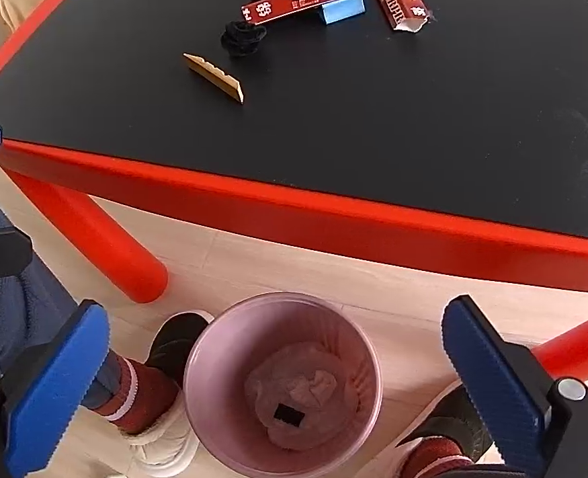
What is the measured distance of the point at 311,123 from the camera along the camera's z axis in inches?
8.55

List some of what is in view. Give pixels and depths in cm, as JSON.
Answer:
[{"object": "crumpled tissue", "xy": [304, 382], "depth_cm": 58.0}]

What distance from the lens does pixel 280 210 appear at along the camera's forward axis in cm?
20.5

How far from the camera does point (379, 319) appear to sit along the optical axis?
0.63 m

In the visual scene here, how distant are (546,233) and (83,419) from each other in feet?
2.39

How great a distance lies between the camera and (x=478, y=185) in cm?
18.6

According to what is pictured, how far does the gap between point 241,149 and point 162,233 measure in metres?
0.58

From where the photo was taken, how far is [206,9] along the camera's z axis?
28.7 centimetres

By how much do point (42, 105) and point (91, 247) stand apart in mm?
300

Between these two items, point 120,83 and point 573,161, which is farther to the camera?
point 120,83

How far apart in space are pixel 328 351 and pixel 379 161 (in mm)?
433

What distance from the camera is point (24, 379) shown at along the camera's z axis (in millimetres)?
71

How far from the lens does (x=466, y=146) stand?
0.20 metres

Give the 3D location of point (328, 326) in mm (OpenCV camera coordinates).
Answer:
(42, 107, 498)

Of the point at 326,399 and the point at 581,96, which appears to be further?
the point at 326,399

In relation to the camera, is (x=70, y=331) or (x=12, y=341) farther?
(x=12, y=341)

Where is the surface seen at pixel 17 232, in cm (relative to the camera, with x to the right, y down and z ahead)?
(-8.9, 0.0, 11.2)

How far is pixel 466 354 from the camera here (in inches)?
3.93
